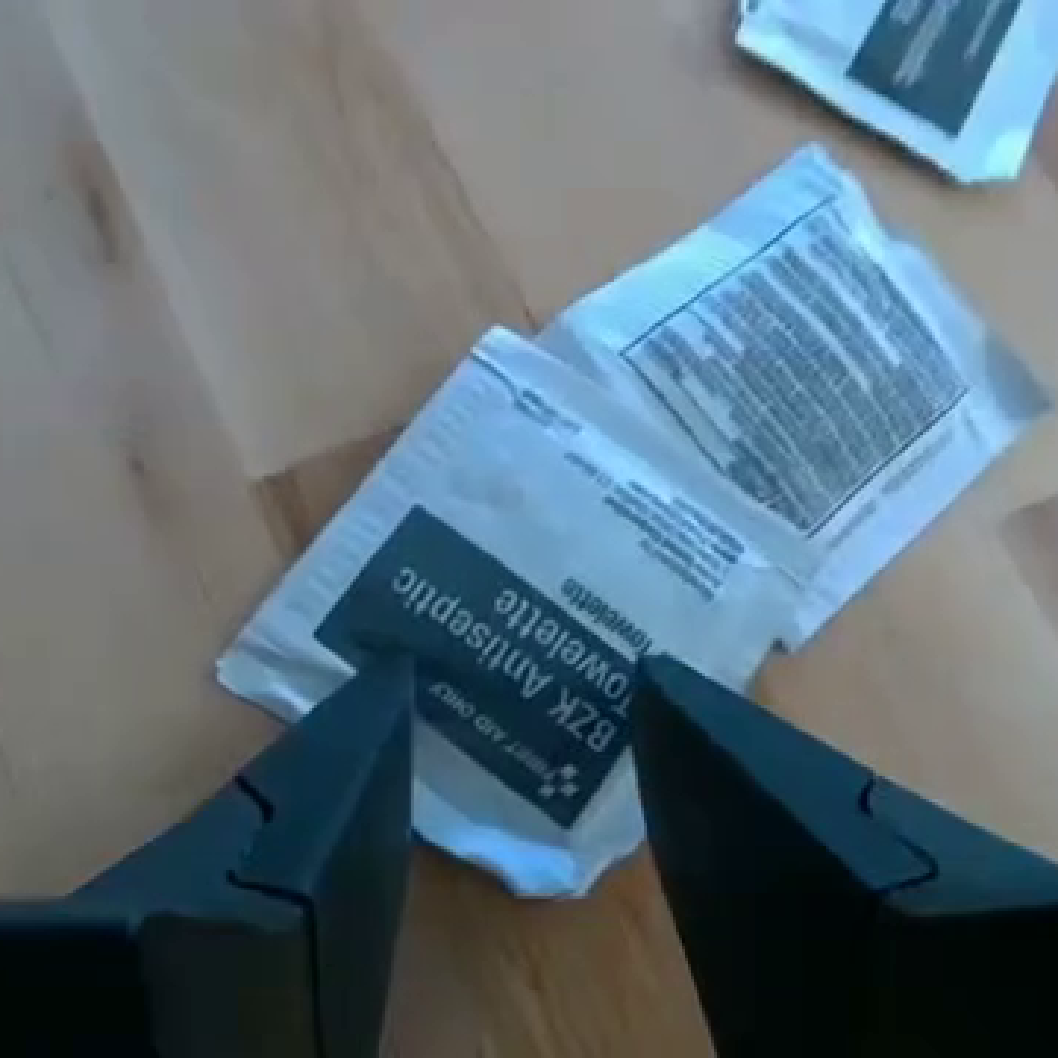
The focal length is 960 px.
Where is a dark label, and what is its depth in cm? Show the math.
Position in the image: (527, 680)
Edges: (368, 567), (615, 757)
Apparent size = √((615 − 368)² + (757 − 567)²) = 312 px
True size ≈ 3.6 cm
Distance = focal length × true size ÷ apparent size = 960 × 3.6 ÷ 312 = 11.1 cm
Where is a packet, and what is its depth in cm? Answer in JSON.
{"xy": [539, 548], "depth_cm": 11.5}
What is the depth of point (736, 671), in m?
0.12
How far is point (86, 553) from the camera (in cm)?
10.9
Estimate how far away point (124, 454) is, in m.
0.11
